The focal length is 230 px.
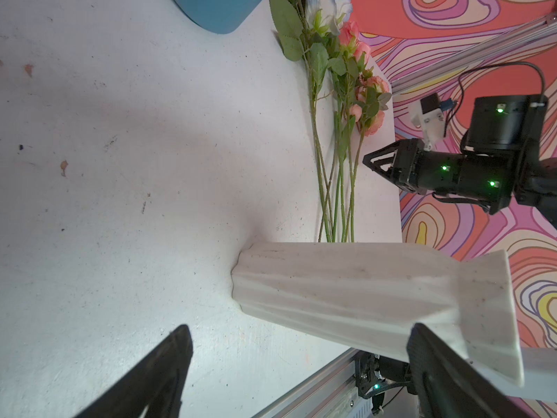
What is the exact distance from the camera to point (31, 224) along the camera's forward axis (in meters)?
0.17

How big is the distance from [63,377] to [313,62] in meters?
0.45

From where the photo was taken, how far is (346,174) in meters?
0.49

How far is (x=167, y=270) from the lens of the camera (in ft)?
0.73

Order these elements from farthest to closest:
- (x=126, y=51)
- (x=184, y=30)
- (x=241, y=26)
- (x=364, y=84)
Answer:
1. (x=364, y=84)
2. (x=241, y=26)
3. (x=184, y=30)
4. (x=126, y=51)

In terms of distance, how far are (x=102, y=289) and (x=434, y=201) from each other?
810mm

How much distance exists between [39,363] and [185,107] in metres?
0.22

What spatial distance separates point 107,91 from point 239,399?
1.006 feet

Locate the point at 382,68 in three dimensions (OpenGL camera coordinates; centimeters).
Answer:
(35.5, 44.4, -75.4)

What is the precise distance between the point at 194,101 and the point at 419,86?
0.82 m

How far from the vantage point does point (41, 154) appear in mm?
175

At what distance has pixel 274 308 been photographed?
223mm

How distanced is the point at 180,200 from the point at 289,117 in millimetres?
217

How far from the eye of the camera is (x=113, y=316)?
0.639ft

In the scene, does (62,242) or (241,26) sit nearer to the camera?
(62,242)

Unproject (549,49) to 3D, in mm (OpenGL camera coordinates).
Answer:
(716, 394, -546)

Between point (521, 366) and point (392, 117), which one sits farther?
point (392, 117)

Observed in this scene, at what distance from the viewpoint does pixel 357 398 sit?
0.43 meters

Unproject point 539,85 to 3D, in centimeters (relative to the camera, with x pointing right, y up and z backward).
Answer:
(69.2, 30.5, -55.1)

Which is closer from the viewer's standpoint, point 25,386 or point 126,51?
point 25,386

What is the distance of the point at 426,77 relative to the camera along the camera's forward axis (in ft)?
2.45

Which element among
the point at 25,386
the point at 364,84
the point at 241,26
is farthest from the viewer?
the point at 364,84

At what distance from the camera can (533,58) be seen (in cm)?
56.6
